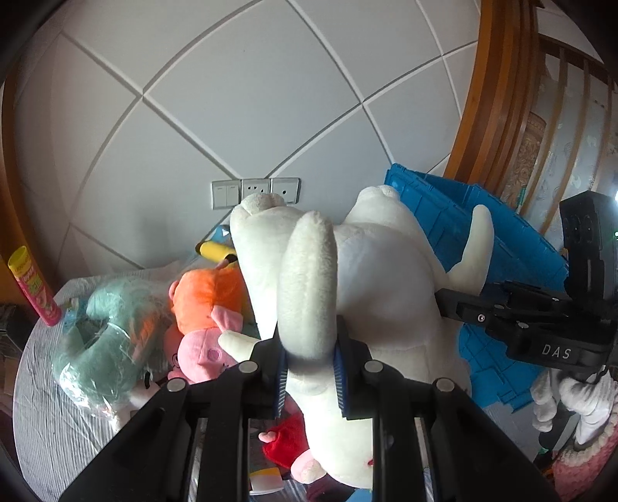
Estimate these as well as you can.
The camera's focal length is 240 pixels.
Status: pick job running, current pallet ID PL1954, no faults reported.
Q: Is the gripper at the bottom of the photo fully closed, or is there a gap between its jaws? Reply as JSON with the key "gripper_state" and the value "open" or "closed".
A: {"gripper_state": "open"}
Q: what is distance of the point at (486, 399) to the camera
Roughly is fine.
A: The depth is 30cm.
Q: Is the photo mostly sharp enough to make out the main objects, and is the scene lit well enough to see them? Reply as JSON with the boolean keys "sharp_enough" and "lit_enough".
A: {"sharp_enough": true, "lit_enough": true}
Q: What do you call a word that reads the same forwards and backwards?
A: A palindrome
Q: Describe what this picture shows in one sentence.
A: A black gripper is at a large white plush toy in front of a white panelled wall, with other soft toys, a blue plastic crate and a second black device held by a gloved hand nearby.
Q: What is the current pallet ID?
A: PL1954
